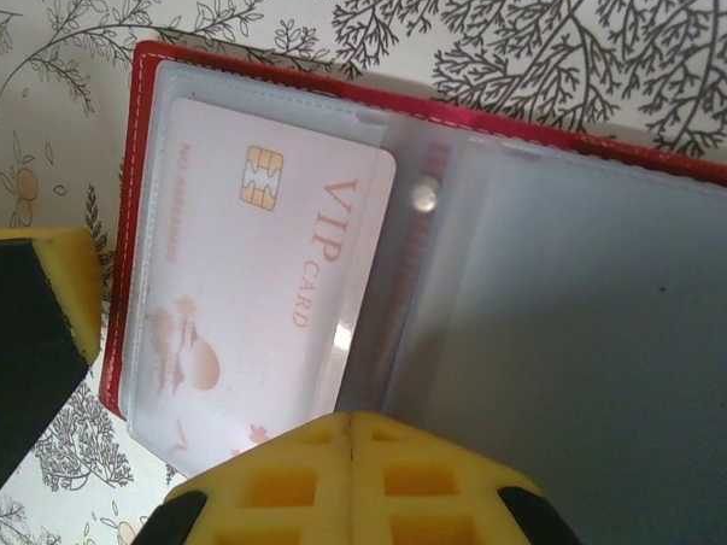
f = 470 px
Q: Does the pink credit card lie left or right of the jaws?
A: left
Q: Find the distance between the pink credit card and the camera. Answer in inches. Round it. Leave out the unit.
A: 4
